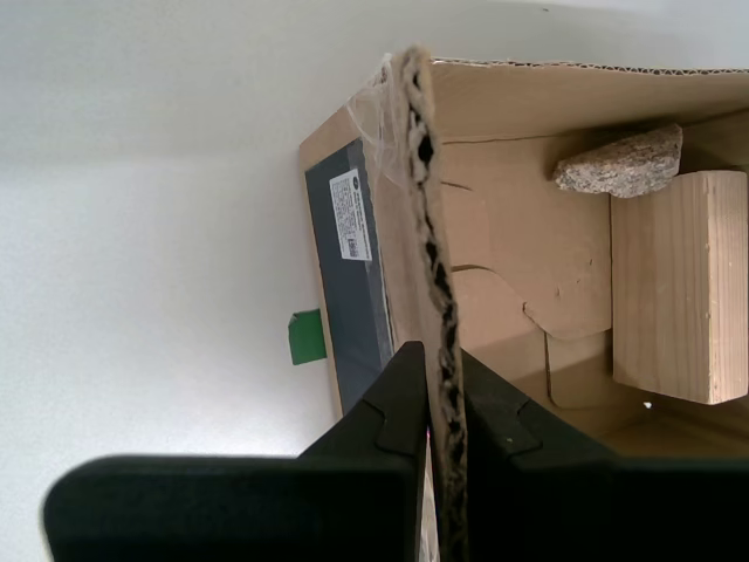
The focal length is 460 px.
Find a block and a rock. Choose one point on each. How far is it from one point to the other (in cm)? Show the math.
Block: at (677, 237), depth ≈ 24.9 cm
Rock: at (633, 166), depth ≈ 24.2 cm
Difference across the image ≈ 4.6 cm
Depth difference = 24.9 - 24.2 = 0.7 cm
Distance = sqrt(difference across the image^2 + depth difference^2) = sqrt(4.6^2 + 0.7^2) = 4.7 cm
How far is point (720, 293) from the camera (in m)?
0.24
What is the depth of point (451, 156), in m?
0.24
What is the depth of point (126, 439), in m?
0.20
